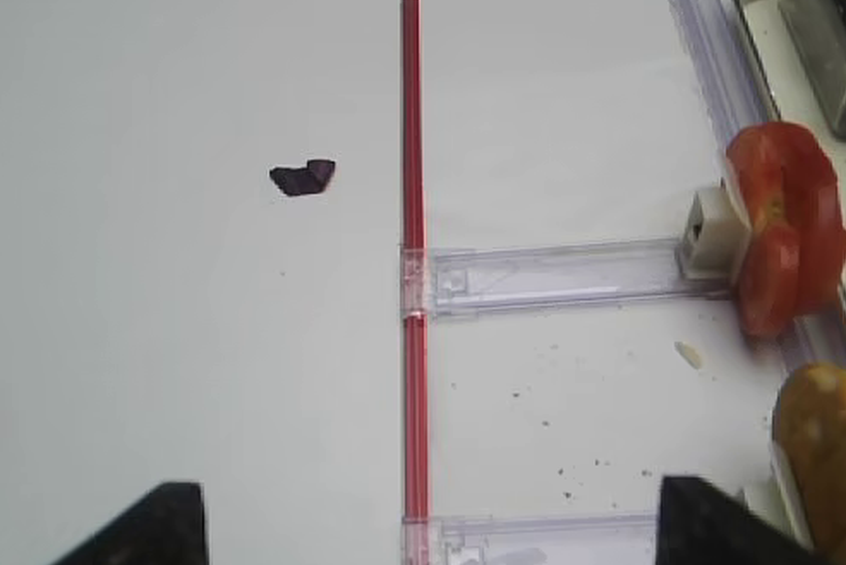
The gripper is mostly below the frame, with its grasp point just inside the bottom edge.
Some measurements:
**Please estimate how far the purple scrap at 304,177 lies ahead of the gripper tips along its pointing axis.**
35.3 cm

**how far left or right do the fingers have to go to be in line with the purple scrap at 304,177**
Left by 6.3 cm

